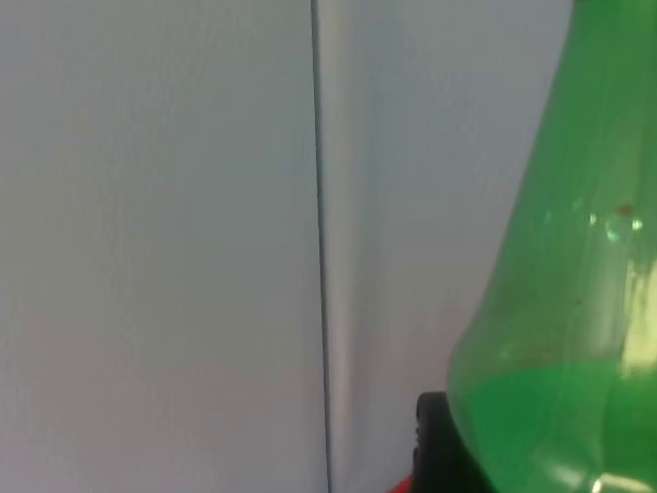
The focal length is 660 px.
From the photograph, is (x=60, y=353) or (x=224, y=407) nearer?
(x=60, y=353)

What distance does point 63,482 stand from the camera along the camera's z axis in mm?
253

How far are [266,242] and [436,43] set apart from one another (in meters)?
0.107

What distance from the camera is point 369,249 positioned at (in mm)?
292

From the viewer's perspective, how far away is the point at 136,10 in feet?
0.689

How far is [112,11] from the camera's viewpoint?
206 millimetres

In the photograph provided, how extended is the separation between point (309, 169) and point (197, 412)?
0.110 meters

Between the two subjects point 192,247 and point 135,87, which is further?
point 192,247

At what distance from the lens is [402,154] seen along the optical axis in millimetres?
284

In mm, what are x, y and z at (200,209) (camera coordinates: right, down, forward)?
(-47, -13, 245)

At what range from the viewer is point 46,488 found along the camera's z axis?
0.820ft

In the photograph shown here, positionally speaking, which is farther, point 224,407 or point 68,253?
point 224,407

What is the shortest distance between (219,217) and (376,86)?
8.1 cm

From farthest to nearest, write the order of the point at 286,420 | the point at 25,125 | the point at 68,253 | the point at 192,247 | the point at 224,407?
the point at 286,420 > the point at 224,407 > the point at 192,247 > the point at 68,253 > the point at 25,125

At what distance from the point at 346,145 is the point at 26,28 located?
12.1 centimetres

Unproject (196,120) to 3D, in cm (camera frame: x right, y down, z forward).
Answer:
(-4.6, -4.4, 23.2)

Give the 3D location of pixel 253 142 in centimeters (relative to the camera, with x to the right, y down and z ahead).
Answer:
(-2.8, -3.8, 24.6)

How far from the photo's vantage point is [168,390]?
0.264 m

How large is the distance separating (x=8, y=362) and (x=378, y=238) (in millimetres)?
152

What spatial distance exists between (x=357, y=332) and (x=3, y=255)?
153 millimetres

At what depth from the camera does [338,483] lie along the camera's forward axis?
33.1 centimetres

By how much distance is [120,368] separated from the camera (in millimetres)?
250

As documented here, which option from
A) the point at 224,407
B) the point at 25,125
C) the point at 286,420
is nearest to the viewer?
the point at 25,125
